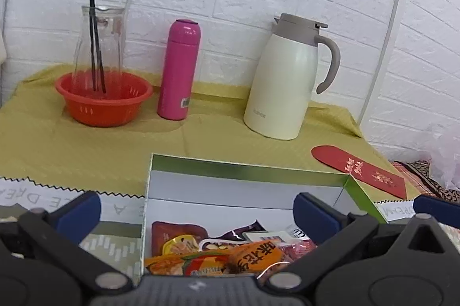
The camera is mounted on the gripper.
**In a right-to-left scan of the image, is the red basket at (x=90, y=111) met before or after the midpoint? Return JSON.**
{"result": "after"}

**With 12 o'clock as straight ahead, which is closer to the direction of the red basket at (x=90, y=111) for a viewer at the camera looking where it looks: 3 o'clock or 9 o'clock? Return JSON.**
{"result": "9 o'clock"}

